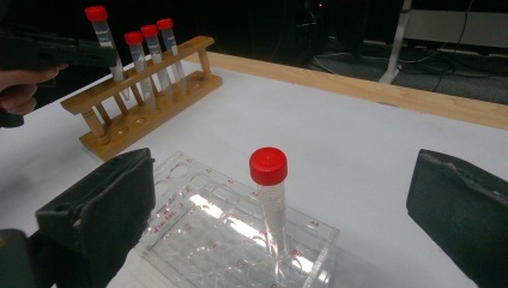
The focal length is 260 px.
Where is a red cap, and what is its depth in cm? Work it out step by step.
Position in the image: (268, 161)
Edge pixels: (268, 147), (268, 185)
Span in the image = 185 − 147 = 38 px
True span ≈ 2.2 cm
Depth = focal length × true span / span in the image = 260 × 2.2 / 38 = 15.1 cm
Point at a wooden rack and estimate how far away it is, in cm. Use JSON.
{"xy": [115, 132], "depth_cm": 37.9}
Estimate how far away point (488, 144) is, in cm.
29.9
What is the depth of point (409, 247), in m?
0.22
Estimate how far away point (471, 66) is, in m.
1.61
